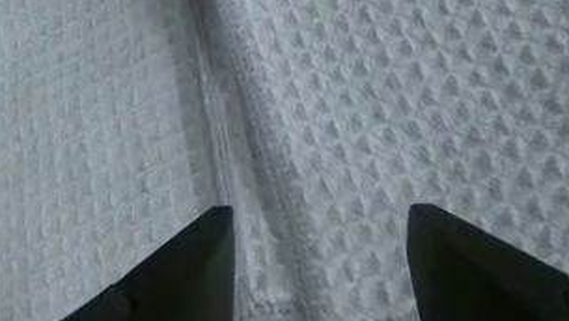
What's the depth of the spot at pixel x=394, y=249 in this frame, in inches?

6.3 in.

The cloth located at x=506, y=30 from the spot at pixel x=444, y=62, distance, in inches?

0.7 in.

closest to cam between the spot at pixel x=553, y=193 and the spot at pixel x=6, y=122?

The spot at pixel x=553, y=193.

How far into the scene is the cloth located at x=506, y=30, counting from the camera, in inches?

6.7 in.

the spot at pixel x=122, y=170 or the spot at pixel x=508, y=30 nearer to camera

The spot at pixel x=508, y=30.

Tell me the distance from the viewpoint to the spot at pixel x=444, y=62. Use inches.

6.8 in.

Tell me the distance from the viewpoint to the spot at pixel x=377, y=239. Use inches.

6.4 in.

